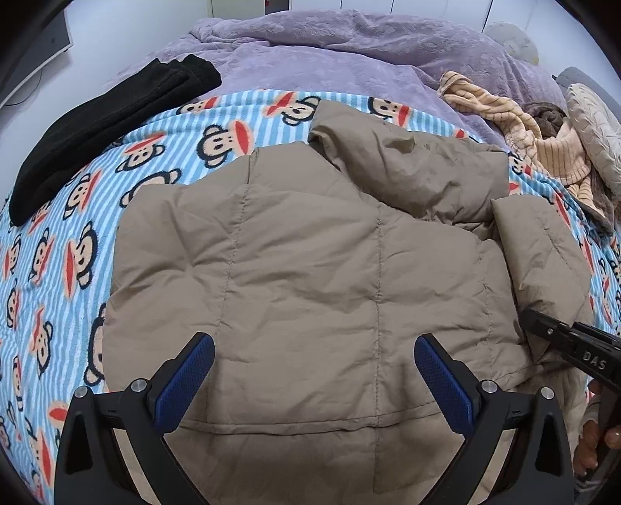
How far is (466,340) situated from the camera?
135 millimetres

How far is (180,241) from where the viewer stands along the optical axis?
0.144m

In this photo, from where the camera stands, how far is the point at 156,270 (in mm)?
139

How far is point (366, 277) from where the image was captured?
150 mm

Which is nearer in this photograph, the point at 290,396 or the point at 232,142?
the point at 290,396

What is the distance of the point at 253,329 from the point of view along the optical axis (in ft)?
0.441

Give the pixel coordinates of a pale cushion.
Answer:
(598, 128)

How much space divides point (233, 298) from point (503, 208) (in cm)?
26.0

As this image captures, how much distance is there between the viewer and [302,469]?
0.341ft

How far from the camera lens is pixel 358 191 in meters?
0.196

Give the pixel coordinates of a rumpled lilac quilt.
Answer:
(330, 51)

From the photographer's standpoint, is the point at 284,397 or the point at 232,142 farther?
the point at 232,142

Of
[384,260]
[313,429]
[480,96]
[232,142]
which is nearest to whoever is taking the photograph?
[313,429]

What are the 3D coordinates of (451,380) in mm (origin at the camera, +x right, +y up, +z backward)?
(52, -43, -70)

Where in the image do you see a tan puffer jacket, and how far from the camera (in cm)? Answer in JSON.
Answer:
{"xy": [311, 264], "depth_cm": 15.2}

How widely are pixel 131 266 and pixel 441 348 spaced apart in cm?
18.8

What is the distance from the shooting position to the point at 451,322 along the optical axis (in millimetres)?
136

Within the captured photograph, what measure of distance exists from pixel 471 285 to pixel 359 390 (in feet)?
0.371

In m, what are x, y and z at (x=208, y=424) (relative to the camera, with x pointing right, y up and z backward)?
(-0.061, -0.093, -0.108)

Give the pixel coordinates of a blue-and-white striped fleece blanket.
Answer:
[47, 218]

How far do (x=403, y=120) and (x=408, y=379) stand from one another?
0.341 m

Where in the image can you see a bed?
(58, 249)
